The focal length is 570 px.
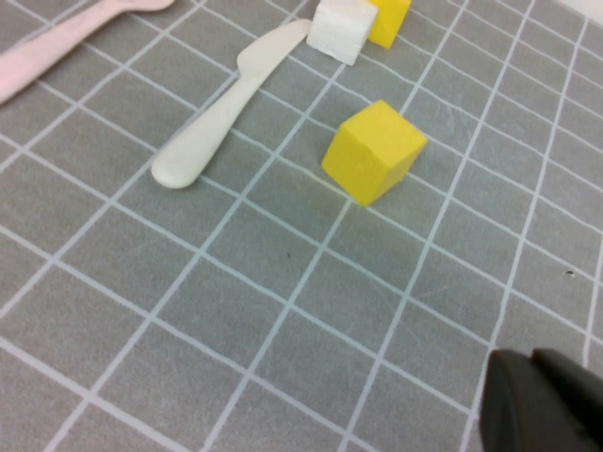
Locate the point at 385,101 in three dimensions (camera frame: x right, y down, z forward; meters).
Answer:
(0.055, -0.088, 0.366)

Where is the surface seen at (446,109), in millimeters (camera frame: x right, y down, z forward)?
(97, -85, 378)

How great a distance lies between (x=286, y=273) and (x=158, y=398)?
0.08 meters

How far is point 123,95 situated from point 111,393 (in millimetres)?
162

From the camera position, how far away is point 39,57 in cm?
29.6

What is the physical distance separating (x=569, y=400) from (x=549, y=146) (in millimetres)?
331

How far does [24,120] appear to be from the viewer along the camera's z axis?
0.28 metres

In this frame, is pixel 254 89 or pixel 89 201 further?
pixel 254 89

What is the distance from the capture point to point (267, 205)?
0.29m

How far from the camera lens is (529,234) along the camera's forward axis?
336mm

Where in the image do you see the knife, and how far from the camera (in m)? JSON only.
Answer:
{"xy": [221, 113], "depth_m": 0.311}

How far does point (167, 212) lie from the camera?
0.28 meters

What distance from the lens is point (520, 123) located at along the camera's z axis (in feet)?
1.28

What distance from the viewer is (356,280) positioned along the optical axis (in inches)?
11.21

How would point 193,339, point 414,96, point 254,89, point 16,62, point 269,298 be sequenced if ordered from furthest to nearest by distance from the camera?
point 414,96
point 254,89
point 16,62
point 269,298
point 193,339

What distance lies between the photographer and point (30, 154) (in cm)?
27.2

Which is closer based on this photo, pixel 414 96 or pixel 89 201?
pixel 89 201

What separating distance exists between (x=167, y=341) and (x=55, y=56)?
0.551ft
